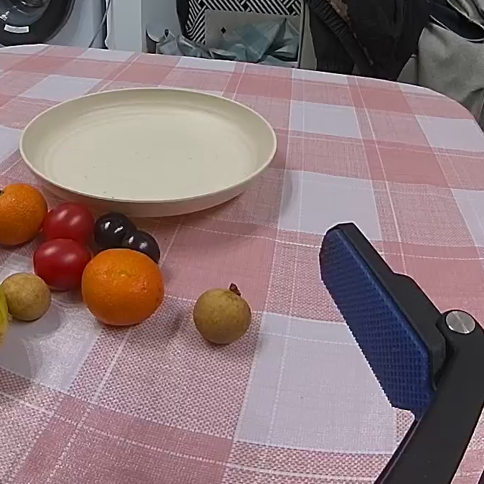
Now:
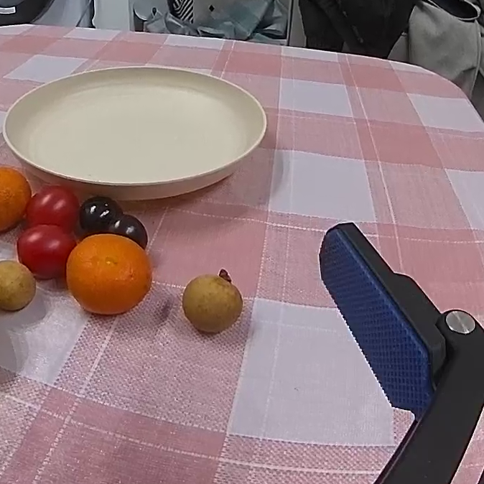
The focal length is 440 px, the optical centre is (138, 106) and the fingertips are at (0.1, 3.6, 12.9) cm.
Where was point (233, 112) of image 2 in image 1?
[244, 133]
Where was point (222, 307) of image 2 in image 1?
[231, 319]
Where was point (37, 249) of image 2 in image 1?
[53, 262]
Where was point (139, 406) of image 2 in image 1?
[149, 413]
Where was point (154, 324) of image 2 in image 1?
[165, 335]
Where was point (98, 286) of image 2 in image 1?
[111, 298]
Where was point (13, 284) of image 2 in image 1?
[29, 295]
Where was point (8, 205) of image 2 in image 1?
[25, 219]
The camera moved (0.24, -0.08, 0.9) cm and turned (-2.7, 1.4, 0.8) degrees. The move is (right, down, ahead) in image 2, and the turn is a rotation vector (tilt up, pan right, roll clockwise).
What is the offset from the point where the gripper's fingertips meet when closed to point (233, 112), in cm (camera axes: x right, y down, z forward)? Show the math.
Same point in image 1: (244, 133)
Lens distortion: small
Without the rotation = (244, 133) rotated by (2.7, -1.4, -0.8) degrees = (233, 111)
Disparity in y = 111 − 112 = -1 px, too small to triangulate
Depth ≈ 35.4 cm
Right of the camera = (x − centre x) × depth / focal length = (233 − 138) × 35.4 / 440 = 7.6 cm
Down from the camera = (y − centre y) × depth / focal length = (112 − 106) × 35.4 / 440 = 0.5 cm
From the fingertips = (right, down, depth) − fingertips = (7.6, 0.5, 35.4) − (0.1, 3.6, 12.9) = (7.5, -3.1, 22.5) cm
Between the fingers? no
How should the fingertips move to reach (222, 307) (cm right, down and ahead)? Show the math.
Same point in image 1: (231, 319)
Lens distortion: too large to triangulate
Depth ≈ 17.2 cm
Right of the camera ≈ 3.6 cm
Down from the camera ≈ 8.6 cm
From the fingertips = (right, down, depth) − fingertips = (3.6, 8.6, 17.2) − (0.1, 3.6, 12.9) = (3.5, 5.0, 4.3) cm
Between the fingers? no
